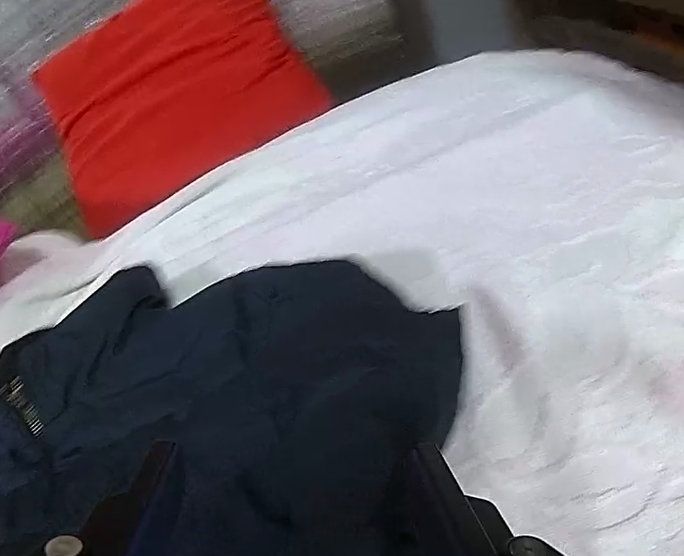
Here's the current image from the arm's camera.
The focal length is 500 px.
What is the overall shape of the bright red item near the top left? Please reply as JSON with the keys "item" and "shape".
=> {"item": "bright red cushion-like item", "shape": "roughly rectangular"}
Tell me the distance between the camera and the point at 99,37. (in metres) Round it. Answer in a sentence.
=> Measured from the camera, the point at 99,37 is 0.67m away.
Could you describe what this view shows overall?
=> The camera looks down at a pale, rumpled cloth surface, probably a bed, with a dark navy garment lying on it and part of a metal zipper showing at the left. A bright red, cushion-like item sits beyond the edge of the pale cloth at the upper left. Two dark gripper fingers reach in from the bottom, and the background is blurry.
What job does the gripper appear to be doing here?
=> It seems to be handling a piece of clothing, perhaps to fold or pick it up.
